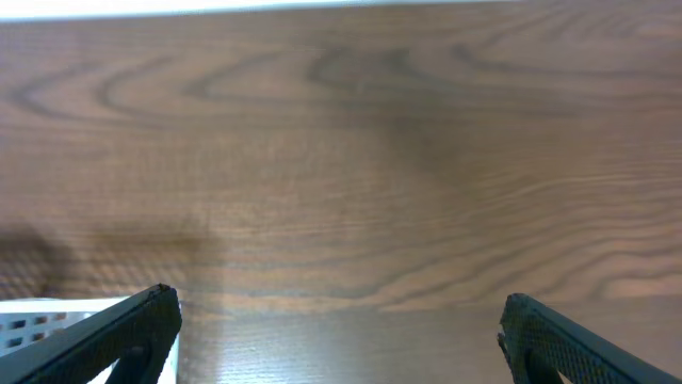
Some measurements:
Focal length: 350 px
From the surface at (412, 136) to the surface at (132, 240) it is 12.3in.
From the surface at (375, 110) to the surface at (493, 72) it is 5.6in.
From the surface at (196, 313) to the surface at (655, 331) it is 17.5in.
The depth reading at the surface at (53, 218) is 14.0in.
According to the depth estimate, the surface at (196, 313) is 13.2in from the camera.
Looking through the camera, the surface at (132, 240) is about 13.8in away.
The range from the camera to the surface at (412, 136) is 14.7in.
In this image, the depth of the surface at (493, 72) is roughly 15.3in.
